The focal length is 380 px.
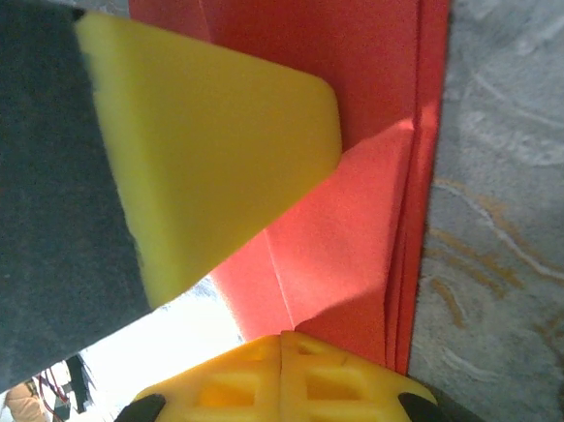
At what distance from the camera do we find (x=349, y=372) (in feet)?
0.234

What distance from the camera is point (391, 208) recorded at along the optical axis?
63 mm

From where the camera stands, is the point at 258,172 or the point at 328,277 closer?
the point at 258,172

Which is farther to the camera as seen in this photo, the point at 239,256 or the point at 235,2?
the point at 239,256

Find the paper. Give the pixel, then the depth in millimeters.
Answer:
(363, 199), 66 millimeters

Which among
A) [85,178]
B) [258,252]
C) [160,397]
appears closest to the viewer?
[85,178]

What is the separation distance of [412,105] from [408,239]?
0.022 metres

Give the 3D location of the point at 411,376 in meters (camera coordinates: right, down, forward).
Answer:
(0.024, 0.031, 0.070)

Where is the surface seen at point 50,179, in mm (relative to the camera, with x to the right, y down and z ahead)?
(-25, -3, 41)

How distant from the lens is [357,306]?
2.90 inches

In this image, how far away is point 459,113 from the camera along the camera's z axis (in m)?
0.053

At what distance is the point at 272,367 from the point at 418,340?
1.08 inches

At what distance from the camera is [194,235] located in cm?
4.8

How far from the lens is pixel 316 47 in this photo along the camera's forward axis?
0.215 feet

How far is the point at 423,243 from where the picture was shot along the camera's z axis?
0.062m

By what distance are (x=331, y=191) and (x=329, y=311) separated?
26 millimetres

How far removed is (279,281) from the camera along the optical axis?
9.0 centimetres
